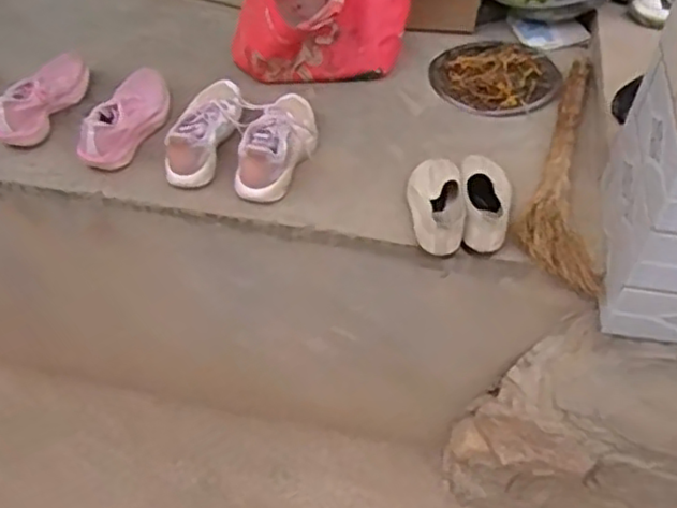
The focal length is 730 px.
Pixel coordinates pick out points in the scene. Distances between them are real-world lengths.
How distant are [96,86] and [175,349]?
1.941 ft

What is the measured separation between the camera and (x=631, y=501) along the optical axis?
5.032 ft

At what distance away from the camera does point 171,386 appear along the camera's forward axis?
1.681 m

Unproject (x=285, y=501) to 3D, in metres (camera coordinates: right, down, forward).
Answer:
(-0.114, 0.535, 1.574)

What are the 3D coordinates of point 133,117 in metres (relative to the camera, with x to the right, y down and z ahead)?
(-0.388, -0.258, 1.363)

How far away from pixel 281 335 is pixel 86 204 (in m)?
0.482

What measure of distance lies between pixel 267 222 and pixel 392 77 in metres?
0.445

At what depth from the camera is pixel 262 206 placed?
1.308 m

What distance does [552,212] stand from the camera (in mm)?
1248

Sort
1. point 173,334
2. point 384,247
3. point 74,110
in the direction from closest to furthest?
point 384,247 → point 74,110 → point 173,334

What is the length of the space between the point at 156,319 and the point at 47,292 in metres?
0.240

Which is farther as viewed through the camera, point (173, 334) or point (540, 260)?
point (173, 334)

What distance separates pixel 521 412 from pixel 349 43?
31.96 inches

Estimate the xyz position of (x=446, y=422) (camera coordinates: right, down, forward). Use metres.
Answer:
(0.226, 0.354, 1.555)

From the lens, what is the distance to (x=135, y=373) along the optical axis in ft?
5.481

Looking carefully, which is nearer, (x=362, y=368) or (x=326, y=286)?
(x=326, y=286)

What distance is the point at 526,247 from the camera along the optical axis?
1245 mm

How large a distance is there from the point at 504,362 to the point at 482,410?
0.129m

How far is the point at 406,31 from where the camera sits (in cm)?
157.3

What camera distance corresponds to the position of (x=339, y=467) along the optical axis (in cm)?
162.1

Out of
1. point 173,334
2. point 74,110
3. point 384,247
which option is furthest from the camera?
point 173,334

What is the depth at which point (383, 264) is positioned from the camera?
1.283 m

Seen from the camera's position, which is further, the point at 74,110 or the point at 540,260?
the point at 74,110
